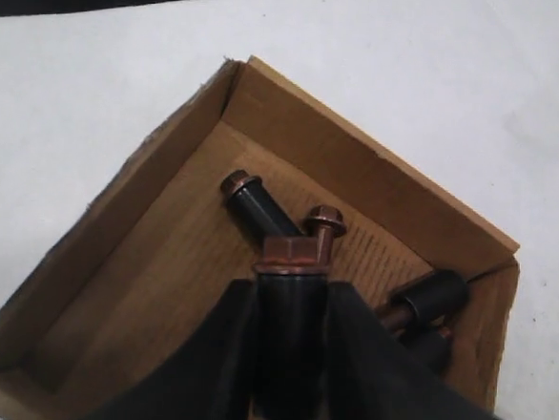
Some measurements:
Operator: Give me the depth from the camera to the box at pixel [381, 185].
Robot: 21.1 centimeters.
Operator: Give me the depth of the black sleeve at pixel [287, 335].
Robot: 10.6 centimeters.
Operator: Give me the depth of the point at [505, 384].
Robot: 22.7 centimeters.
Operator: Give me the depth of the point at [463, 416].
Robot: 6.6 centimeters.
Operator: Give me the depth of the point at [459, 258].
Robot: 22.2 centimeters.
